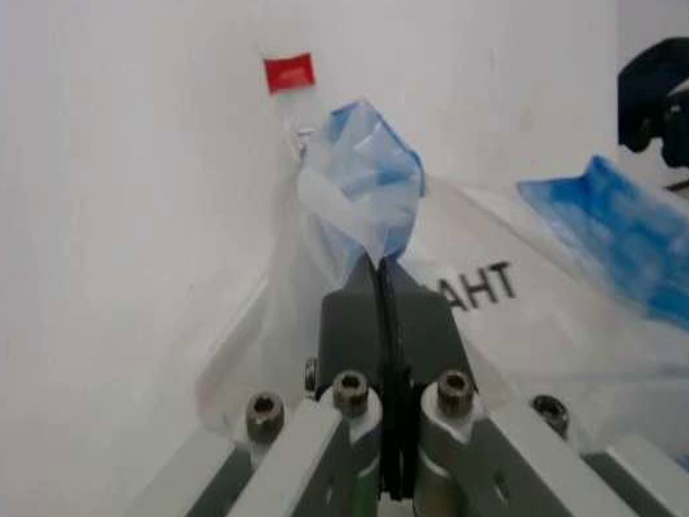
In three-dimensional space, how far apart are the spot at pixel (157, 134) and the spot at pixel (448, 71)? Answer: 0.329m.
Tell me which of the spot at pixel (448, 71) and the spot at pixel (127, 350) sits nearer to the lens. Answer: The spot at pixel (127, 350).
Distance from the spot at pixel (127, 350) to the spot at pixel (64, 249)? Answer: 0.082m.
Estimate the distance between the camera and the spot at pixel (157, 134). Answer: 0.380m.
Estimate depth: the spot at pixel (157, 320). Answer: 0.388m.
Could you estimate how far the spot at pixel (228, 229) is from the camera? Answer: 0.410m.
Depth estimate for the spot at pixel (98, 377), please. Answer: 0.369m.
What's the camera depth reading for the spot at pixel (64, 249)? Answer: 0.354m.
